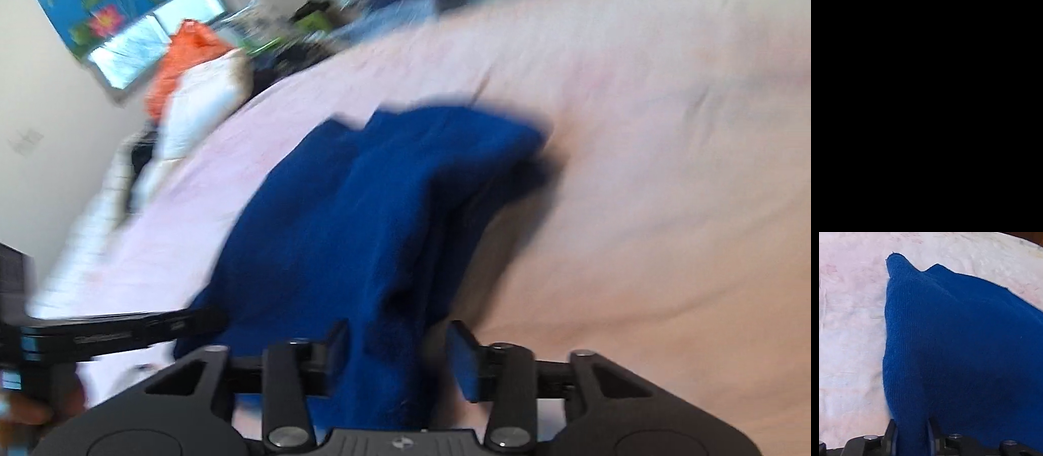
The spot at pixel (922, 406) is how far from the camera, in mm?
The depth is 148 millimeters.
The spot at pixel (994, 294) is how far from the camera, in mm?
The depth is 300 millimeters.
The spot at pixel (991, 437) is how far from the camera, in mm?
The depth is 165 millimeters.
